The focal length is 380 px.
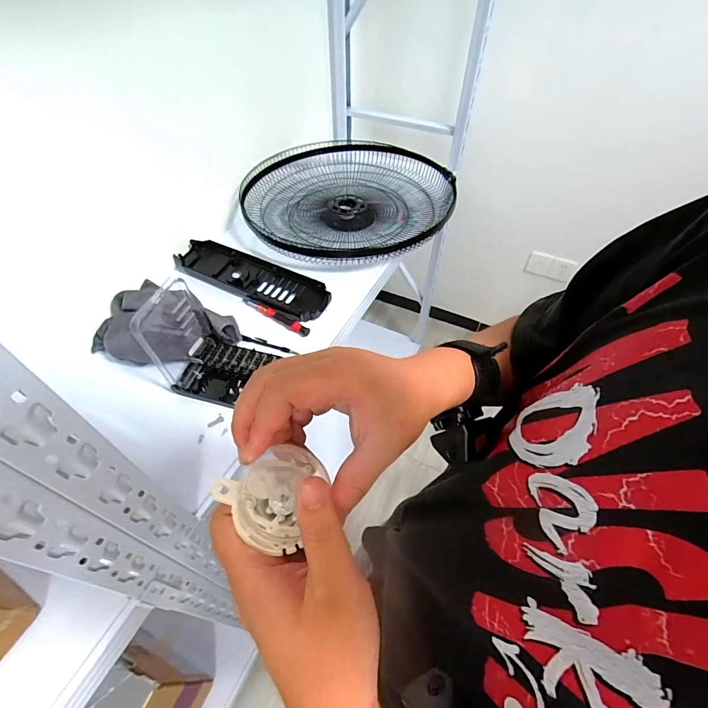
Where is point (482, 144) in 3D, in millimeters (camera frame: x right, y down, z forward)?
(386, -628, 1135)

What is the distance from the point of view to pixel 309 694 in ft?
0.554

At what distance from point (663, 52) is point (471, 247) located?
2.426 feet

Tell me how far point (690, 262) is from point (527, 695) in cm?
25.7

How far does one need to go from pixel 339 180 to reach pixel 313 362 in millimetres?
923

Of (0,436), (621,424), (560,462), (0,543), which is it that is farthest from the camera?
(0,543)

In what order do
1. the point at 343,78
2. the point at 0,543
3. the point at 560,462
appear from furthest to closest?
the point at 343,78, the point at 0,543, the point at 560,462

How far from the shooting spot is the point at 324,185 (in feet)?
3.237

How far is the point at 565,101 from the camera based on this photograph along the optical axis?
3.479 feet

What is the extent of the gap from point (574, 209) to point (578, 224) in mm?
76

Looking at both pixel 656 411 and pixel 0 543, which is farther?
pixel 0 543

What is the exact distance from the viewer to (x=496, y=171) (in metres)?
1.238

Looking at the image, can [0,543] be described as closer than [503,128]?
Yes

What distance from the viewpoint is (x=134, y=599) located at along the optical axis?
1.444 ft

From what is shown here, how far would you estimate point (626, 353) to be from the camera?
22.1cm

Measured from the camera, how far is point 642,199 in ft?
4.724

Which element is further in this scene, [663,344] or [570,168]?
[570,168]

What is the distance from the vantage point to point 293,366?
212 millimetres

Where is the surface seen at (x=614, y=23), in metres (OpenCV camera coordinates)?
(0.607, -0.771, 0.883)

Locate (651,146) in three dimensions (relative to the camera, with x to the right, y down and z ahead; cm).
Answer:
(101.9, -71.1, 129.6)

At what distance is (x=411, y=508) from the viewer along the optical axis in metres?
0.377

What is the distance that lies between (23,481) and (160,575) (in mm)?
268

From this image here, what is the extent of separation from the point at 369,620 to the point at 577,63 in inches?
51.38
